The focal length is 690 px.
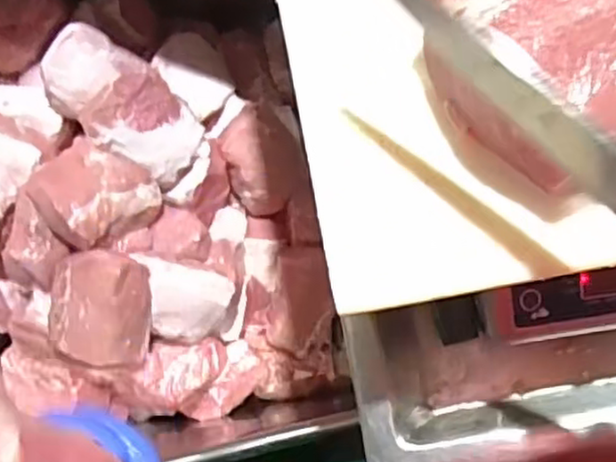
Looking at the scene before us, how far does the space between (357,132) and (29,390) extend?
0.791 m

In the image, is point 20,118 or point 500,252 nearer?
point 500,252

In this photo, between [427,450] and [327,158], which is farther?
[427,450]

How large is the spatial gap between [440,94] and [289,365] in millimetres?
736

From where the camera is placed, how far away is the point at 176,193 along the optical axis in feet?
3.363

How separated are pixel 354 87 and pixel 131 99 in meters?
0.652

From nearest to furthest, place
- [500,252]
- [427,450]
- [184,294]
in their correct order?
[500,252]
[427,450]
[184,294]

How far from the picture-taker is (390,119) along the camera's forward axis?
0.407 metres

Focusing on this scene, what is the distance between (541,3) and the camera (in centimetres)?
33.6

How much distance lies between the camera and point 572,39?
1.083ft

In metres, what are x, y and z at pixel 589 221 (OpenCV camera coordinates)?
(0.153, -0.004, 0.367)

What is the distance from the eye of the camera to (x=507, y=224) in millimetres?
376

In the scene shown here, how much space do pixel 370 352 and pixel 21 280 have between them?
65.4 centimetres

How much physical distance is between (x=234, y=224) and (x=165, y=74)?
0.772ft

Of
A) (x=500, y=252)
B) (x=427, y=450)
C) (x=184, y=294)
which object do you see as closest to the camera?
(x=500, y=252)

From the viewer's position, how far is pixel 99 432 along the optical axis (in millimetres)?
322

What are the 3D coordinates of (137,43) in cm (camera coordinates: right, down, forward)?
(-24.2, -26.1, 110.8)

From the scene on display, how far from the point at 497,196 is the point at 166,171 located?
2.304ft

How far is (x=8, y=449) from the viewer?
286 millimetres

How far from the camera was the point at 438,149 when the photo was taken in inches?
15.64

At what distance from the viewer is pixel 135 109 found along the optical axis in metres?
1.006

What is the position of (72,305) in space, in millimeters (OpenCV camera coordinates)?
(-303, 105, 934)
